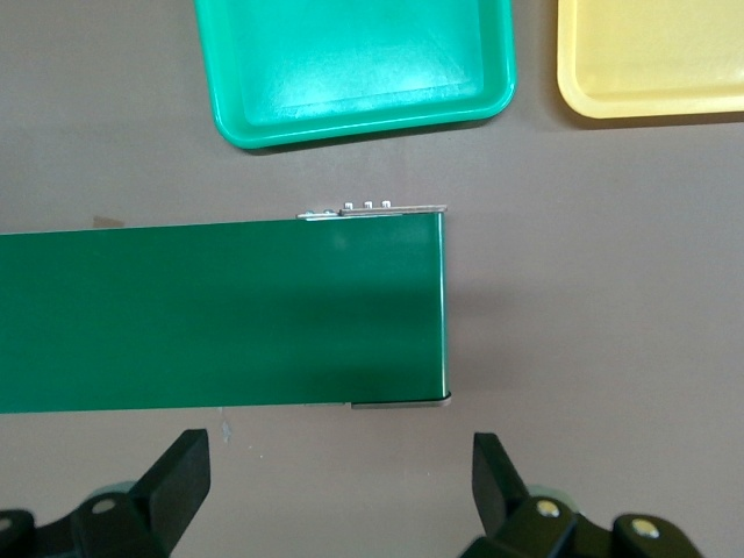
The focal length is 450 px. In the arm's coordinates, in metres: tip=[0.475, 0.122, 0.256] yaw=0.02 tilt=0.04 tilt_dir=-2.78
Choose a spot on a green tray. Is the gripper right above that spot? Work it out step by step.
Green tray: pixel (300, 70)
Going straight down, the gripper lands at: (368, 325)
Gap right in the picture ≈ -0.058 m
Gap up in the picture ≈ 0.213 m
Picture right, in the arm's axes = (cos(yaw), sin(yaw)) = (cos(0.02), sin(0.02)) = (1.000, 0.020)
Picture up, in the arm's axes = (-sin(yaw), cos(yaw)) = (-0.020, 1.000)
Move = gap right × picture right + gap up × picture up = -0.058 × (1.000, 0.020) + 0.213 × (-0.020, 1.000) = (-0.062, 0.212) m
Target = tip + move = (0.475, 0.122) + (-0.062, 0.212) = (0.413, 0.334) m
Distance to move = √((-0.062)² + 0.212²) = 0.221 m
Lined up (within 0.02 m)? 0.221 ≥ 0.02, so no
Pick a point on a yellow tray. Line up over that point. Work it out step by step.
Yellow tray: pixel (634, 57)
Going straight down, the gripper lands at: (368, 325)
Gap right in the picture ≈ 0.227 m
Gap up in the picture ≈ 0.216 m
Picture right, in the arm's axes = (cos(yaw), sin(yaw)) = (cos(0.02), sin(0.02)) = (1.000, 0.020)
Picture up, in the arm's axes = (-sin(yaw), cos(yaw)) = (-0.020, 1.000)
Move = gap right × picture right + gap up × picture up = 0.227 × (1.000, 0.020) + 0.216 × (-0.020, 1.000) = (0.223, 0.221) m
Target = tip + move = (0.475, 0.122) + (0.223, 0.221) = (0.698, 0.343) m
Distance to move = √(0.223² + 0.221²) = 0.314 m
Lined up already (within 0.02 m)? 0.314 ≥ 0.02, so no
